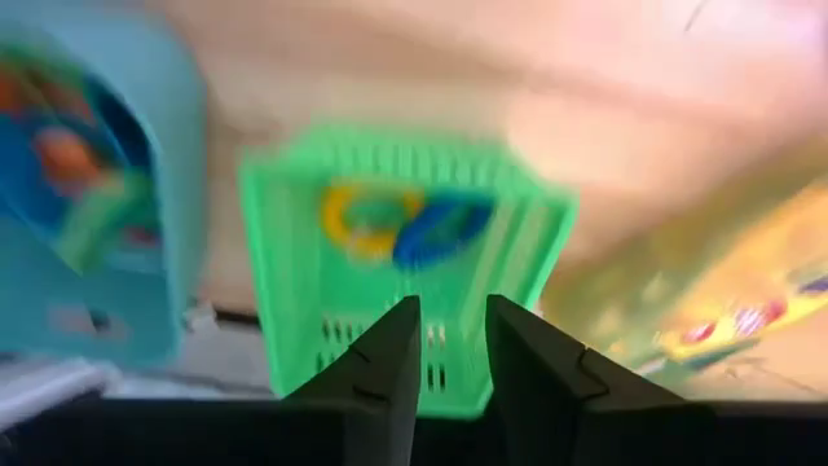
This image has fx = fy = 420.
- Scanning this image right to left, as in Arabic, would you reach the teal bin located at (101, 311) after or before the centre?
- after
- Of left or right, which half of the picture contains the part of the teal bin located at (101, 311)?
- left
